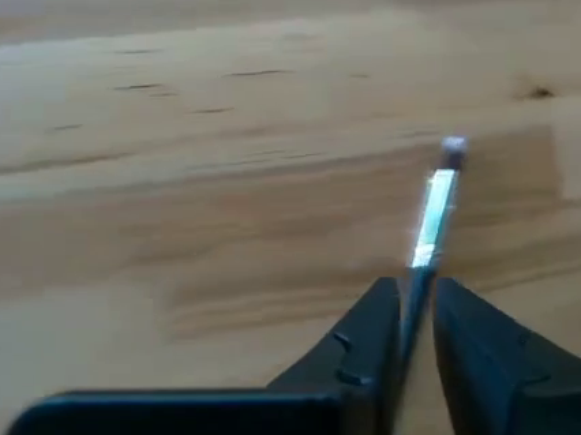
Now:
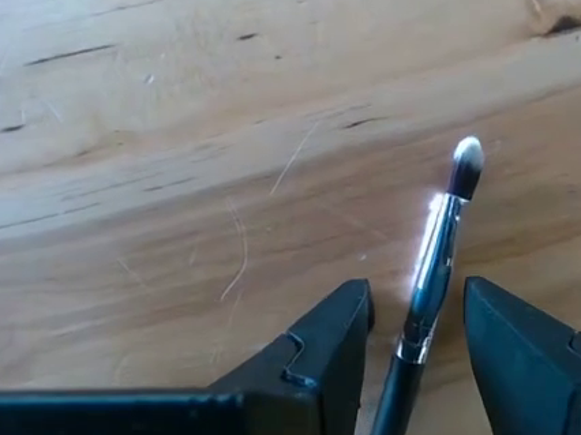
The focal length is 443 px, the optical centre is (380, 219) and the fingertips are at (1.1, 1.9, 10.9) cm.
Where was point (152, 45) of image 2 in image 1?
[304, 74]
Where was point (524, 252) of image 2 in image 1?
[503, 223]
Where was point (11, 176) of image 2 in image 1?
[215, 138]
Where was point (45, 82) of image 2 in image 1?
[242, 87]
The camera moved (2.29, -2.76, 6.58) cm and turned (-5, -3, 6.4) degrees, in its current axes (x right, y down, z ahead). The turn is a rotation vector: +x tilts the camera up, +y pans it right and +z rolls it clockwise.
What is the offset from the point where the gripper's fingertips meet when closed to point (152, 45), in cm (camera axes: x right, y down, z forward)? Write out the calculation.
In image 1: (304, 74)
Lens distortion: small
Corrected for the turn = (304, 74) rotated by (5, 3, -6.4) degrees = (307, 40)
Parallax in x = 307 − 152 = 155 px
Pixels from centre = 307 − 380 = -73 px
Depth = (focal length × move right − pixels from centre × move ahead) ÷ parallax = (443 × 2.29 − (-73) × 6.58) ÷ 155 = (1014.47 − (-480.34)) ÷ 155 = 1494.81 ÷ 155 = 9.6 cm
Right of the camera = (x − centre x) × depth ÷ focal length = (152 − 380) × 9.6 ÷ 443 = -4.9 cm
Down from the camera = (y − centre y) × depth ÷ focal length = (45 − 219) × 9.6 ÷ 443 = -3.8 cm
Offset = (right, down, depth) − fingertips = (-4.9, -3.8, 9.6) − (1.1, 1.9, 10.9) = (-6.0, -5.7, -1.3) cm
If I closed now, would that point be between the fingertips? no
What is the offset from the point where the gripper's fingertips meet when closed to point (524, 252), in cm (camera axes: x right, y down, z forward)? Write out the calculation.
In image 1: (503, 223)
Lens distortion: small
Corrected for the turn = (503, 223) rotated by (5, 3, -6.4) degrees = (526, 169)
Parallax in y = 169 − 252 = -83 px
Pixels from centre = 169 − 219 = -50 px
Depth = (focal length × move down − pixels from centre × move ahead) ÷ parallax = (443 × (-2.76) − (-50) × 6.58) ÷ (-83) = (-1222.68 − (-329)) ÷ (-83) = -893.68 ÷ (-83) = 10.8 cm
Right of the camera = (x − centre x) × depth ÷ focal length = (524 − 380) × 10.8 ÷ 443 = 3.5 cm
Down from the camera = (y − centre y) × depth ÷ focal length = (252 − 219) × 10.8 ÷ 443 = 0.8 cm
Offset = (right, down, depth) − fingertips = (3.5, 0.8, 10.8) − (1.1, 1.9, 10.9) = (2.4, -1.1, -0.1) cm
If I closed now, would that point be between the fingertips? maybe
